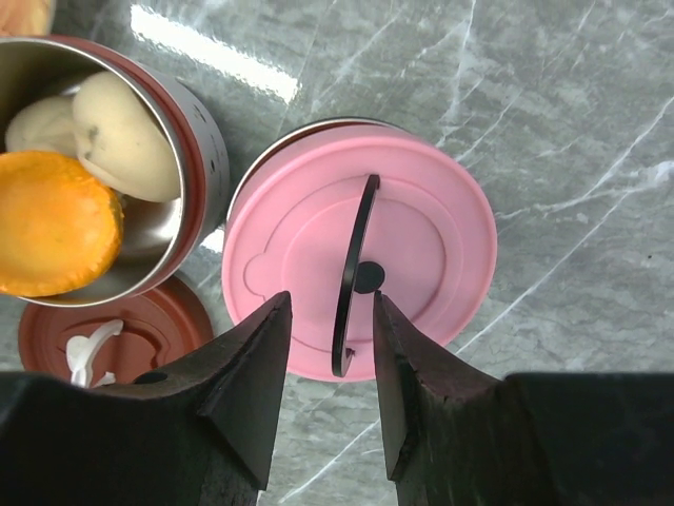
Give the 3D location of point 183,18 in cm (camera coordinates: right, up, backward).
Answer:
(-8.8, 12.6, -22.4)

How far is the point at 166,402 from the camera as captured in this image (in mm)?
50

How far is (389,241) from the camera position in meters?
0.177

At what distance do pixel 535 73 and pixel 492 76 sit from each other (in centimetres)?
2.6

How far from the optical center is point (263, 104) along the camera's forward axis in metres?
0.238

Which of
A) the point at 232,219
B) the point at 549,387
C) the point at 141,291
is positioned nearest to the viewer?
the point at 549,387

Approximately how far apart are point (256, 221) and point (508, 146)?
0.169 meters

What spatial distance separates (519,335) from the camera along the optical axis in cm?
28.6

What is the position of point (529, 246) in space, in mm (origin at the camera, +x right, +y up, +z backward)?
(120, 3, -268)

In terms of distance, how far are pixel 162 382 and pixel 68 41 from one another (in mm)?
156

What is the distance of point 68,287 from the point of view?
18.4 cm

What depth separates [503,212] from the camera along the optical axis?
26.1cm

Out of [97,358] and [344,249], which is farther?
[97,358]

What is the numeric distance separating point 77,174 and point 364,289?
0.442 ft

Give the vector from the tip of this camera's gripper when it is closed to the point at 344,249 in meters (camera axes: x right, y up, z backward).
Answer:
(0.005, 0.019, -0.025)

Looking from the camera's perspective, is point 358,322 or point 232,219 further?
point 358,322

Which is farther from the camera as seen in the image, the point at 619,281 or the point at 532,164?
the point at 619,281

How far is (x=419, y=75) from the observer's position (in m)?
0.237

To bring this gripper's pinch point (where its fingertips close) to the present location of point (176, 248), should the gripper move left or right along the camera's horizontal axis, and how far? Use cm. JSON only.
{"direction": "left", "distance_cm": 6.8}

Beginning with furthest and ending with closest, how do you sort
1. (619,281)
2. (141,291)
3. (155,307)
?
(619,281)
(155,307)
(141,291)

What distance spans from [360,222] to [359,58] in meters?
0.130

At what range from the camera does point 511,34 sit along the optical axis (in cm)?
23.3

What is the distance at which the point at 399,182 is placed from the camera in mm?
164

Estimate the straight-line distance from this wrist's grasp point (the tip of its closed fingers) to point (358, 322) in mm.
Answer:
48

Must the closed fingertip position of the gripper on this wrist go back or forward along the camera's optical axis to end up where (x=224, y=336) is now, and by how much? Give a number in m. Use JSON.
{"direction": "back", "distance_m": 0.049}

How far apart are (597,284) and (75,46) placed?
315mm

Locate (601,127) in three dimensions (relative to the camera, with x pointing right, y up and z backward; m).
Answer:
(0.156, 0.075, -0.250)
